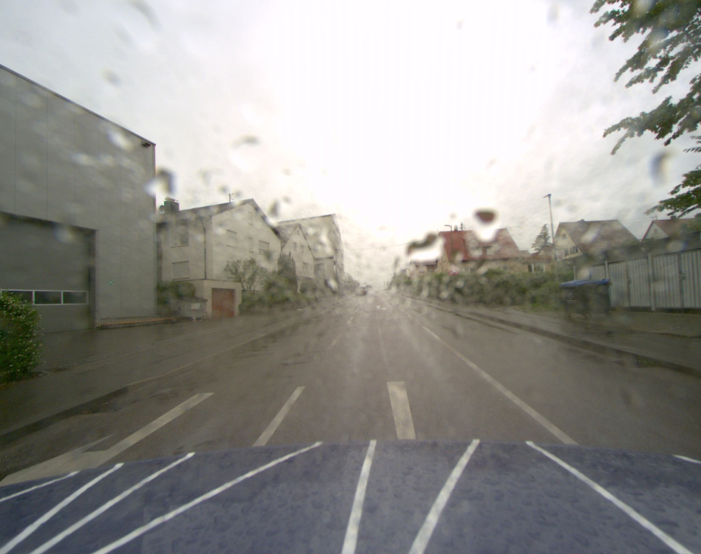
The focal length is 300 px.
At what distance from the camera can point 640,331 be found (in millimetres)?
7561

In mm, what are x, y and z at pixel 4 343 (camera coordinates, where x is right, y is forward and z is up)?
(-6032, 5829, -1182)

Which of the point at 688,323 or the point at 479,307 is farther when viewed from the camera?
the point at 479,307

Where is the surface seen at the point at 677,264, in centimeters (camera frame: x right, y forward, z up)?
(966, 820, 37)

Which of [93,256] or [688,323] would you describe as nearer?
[688,323]

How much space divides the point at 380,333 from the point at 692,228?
1816 inches

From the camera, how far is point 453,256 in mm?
42294

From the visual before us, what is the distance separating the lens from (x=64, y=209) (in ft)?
50.3

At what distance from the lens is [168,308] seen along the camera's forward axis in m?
19.4

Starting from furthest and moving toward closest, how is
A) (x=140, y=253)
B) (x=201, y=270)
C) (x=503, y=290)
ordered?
(x=201, y=270), (x=503, y=290), (x=140, y=253)

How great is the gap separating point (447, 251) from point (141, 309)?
120ft

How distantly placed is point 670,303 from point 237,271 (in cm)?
2651

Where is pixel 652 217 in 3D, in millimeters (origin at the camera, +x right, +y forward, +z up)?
(7567, 7063, 1480)

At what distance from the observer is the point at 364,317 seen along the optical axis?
53.9 ft

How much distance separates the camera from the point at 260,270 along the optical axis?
87.7 feet

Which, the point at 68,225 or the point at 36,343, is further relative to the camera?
the point at 68,225

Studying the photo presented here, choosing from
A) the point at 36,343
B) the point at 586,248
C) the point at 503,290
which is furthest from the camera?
the point at 586,248

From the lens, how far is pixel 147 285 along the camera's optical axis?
1858 centimetres

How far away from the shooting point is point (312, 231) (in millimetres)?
61680

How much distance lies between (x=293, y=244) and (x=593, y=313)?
41.3m

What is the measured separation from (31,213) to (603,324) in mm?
22661

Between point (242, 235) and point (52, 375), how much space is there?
2334 cm

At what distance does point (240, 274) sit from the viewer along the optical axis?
93.4 ft
